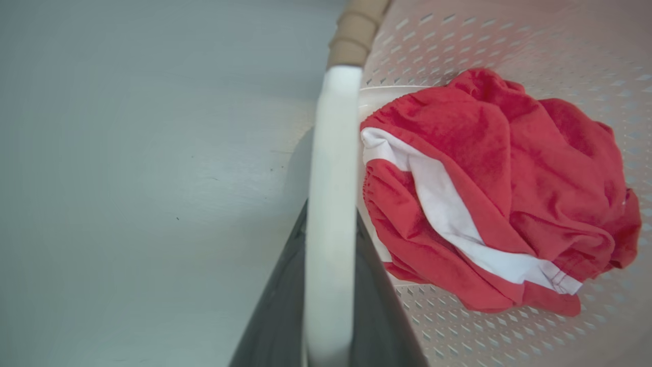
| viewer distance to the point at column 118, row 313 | 0.215 meters. |
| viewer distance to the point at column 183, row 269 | 0.222 meters. |
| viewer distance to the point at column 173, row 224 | 0.219 meters. |
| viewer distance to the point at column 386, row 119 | 0.184 meters. |
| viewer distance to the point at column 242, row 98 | 0.223 meters. |
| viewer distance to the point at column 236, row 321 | 0.231 meters. |
